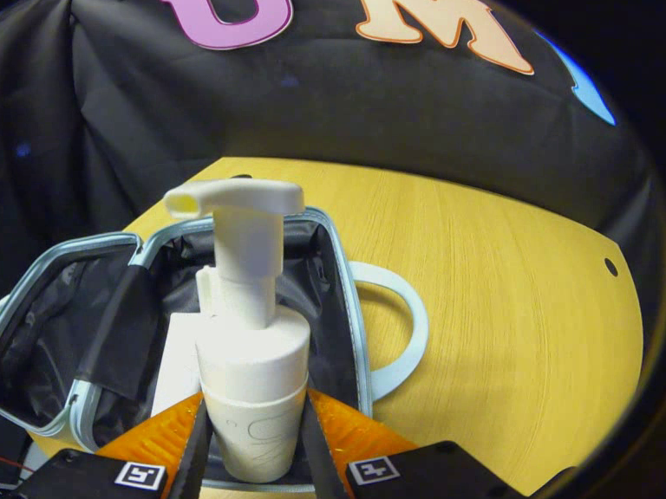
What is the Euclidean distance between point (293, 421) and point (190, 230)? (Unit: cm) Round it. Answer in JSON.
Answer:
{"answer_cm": 28}
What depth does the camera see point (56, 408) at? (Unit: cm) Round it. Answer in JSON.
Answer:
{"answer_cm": 12}
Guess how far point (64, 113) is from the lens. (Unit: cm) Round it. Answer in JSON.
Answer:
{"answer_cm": 36}
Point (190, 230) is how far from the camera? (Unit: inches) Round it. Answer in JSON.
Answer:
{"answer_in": 12}
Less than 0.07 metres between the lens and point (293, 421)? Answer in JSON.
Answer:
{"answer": false}
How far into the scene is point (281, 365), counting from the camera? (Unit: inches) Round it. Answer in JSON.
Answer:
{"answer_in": 3}
